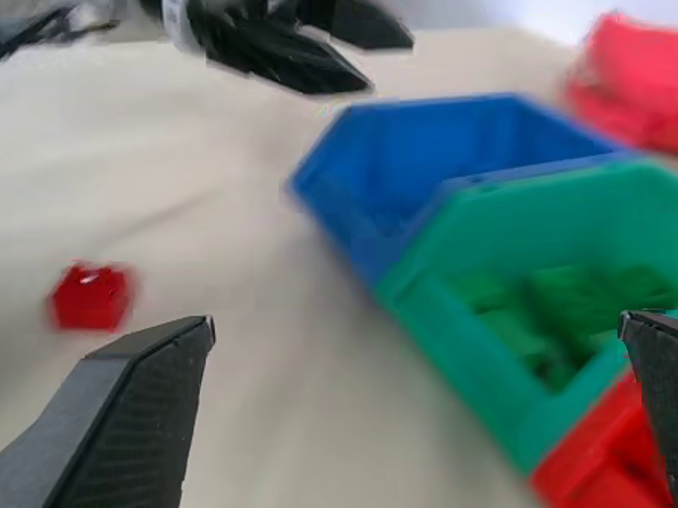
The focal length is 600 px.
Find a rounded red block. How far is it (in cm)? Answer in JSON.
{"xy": [91, 300], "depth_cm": 28.0}
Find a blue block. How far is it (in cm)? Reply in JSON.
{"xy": [380, 173], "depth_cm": 38.3}
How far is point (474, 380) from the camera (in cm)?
24.8
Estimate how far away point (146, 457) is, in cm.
7.3
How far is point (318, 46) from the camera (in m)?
0.290
